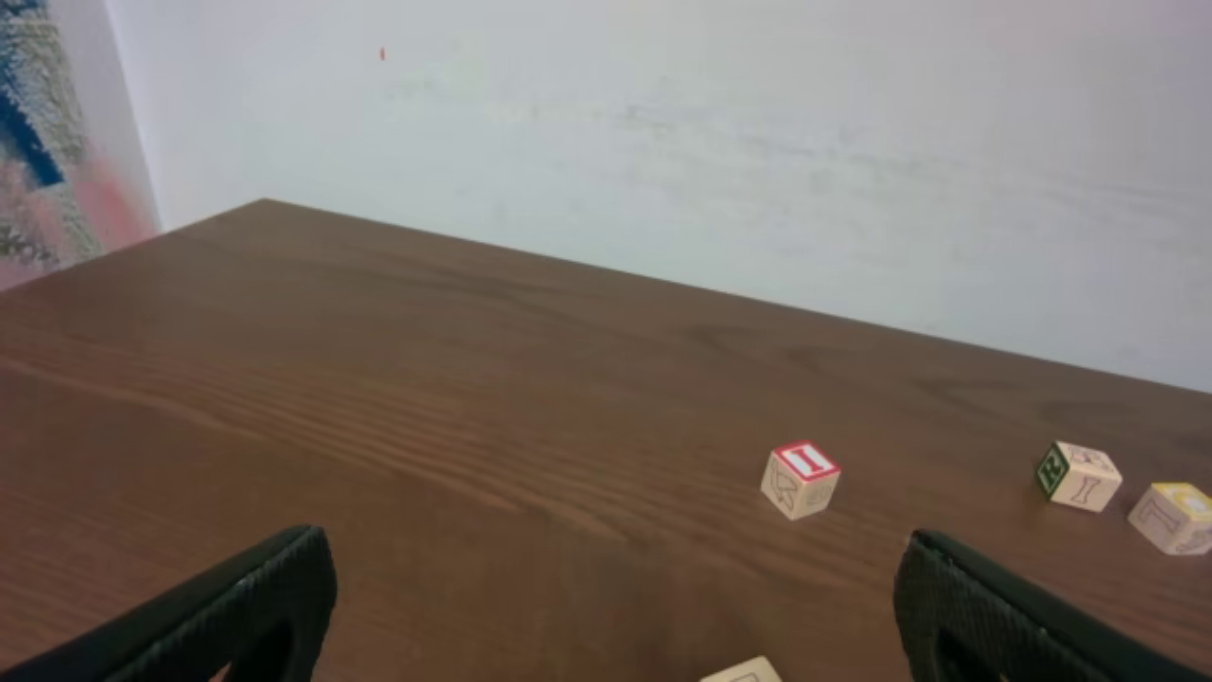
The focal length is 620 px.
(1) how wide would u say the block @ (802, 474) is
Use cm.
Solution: Approx. 4.1 centimetres.
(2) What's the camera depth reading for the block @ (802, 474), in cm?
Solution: Approx. 34.7 centimetres.
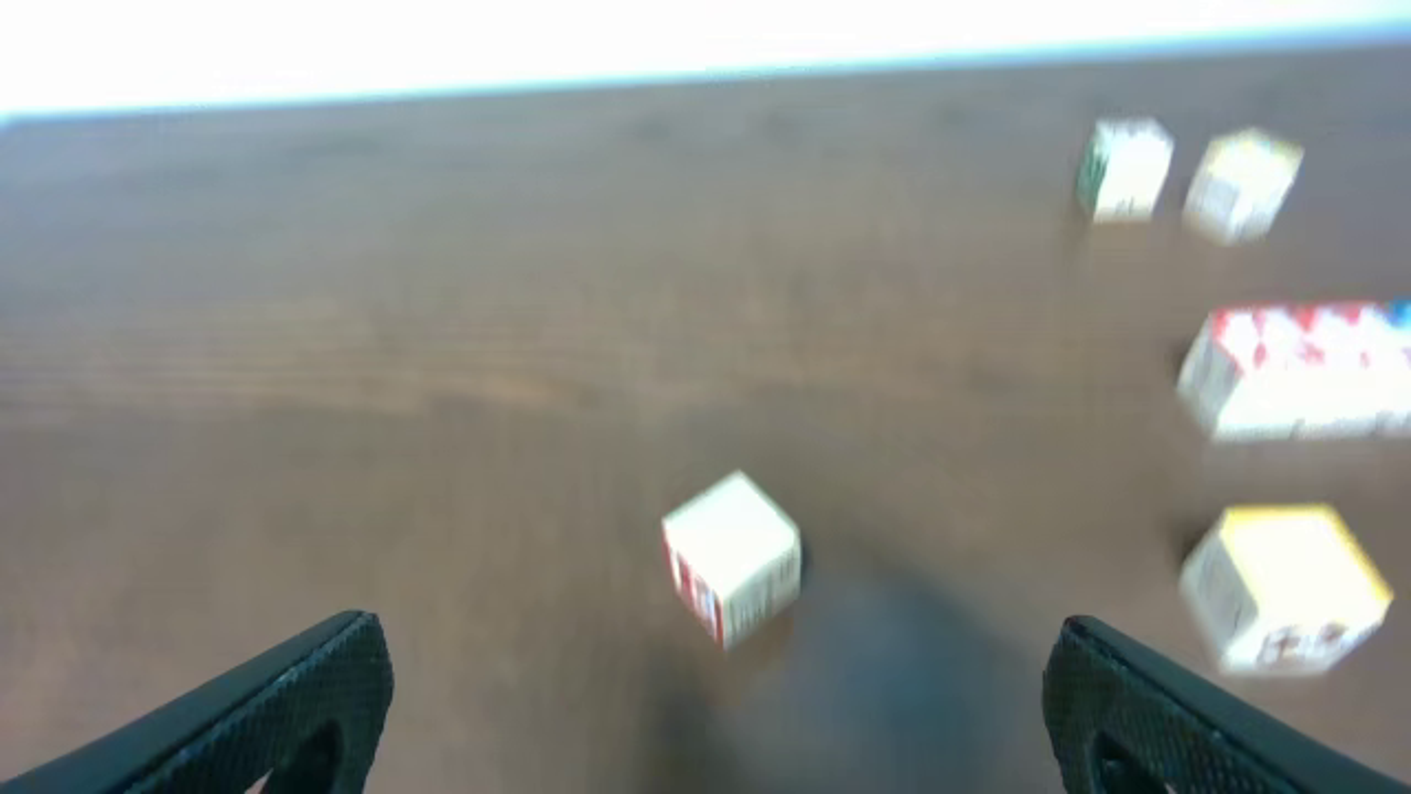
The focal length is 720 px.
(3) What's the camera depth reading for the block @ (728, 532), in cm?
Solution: Approx. 21.2 centimetres.
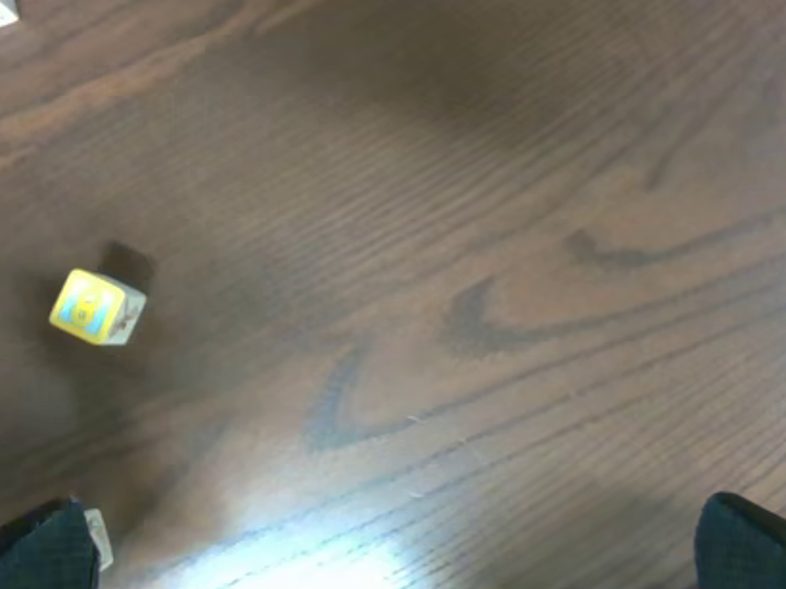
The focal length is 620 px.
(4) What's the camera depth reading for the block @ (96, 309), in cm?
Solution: Approx. 30.7 centimetres.
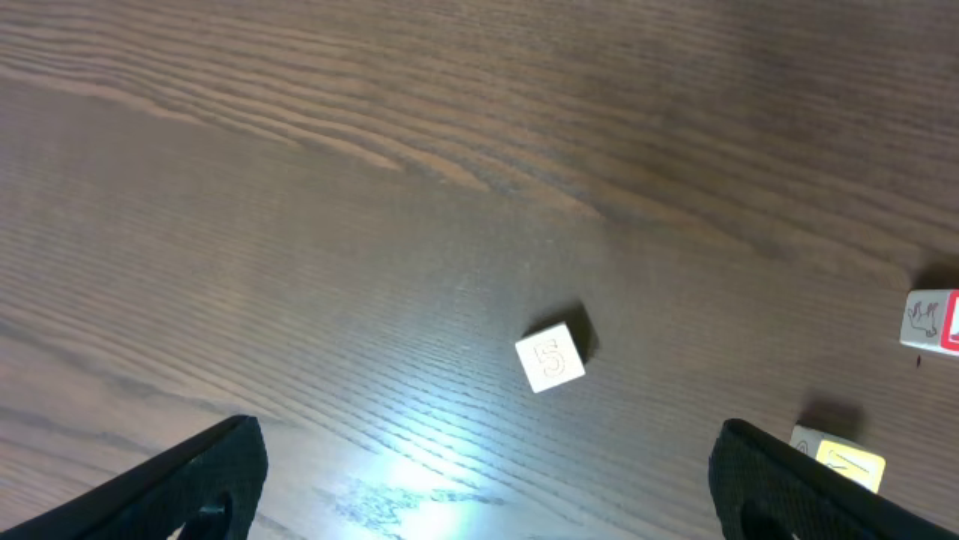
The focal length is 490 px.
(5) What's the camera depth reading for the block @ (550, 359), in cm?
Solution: Approx. 27.0 centimetres.
